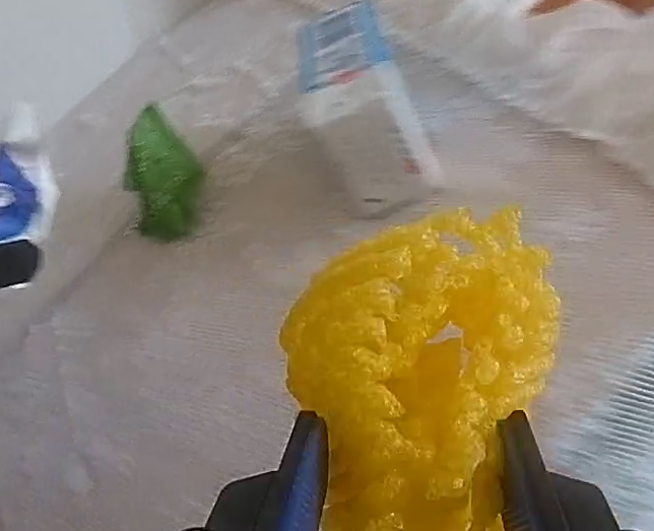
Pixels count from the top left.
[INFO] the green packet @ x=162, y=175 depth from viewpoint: 370 mm
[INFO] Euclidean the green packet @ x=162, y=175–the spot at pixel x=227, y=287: 90 mm
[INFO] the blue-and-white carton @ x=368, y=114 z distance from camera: 266 mm
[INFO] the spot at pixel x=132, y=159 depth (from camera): 398 mm
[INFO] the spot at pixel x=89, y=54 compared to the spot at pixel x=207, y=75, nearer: The spot at pixel x=207, y=75
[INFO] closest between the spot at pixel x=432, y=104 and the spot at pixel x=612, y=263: The spot at pixel x=612, y=263
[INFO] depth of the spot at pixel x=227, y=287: 331 mm
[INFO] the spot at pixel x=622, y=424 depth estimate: 206 mm
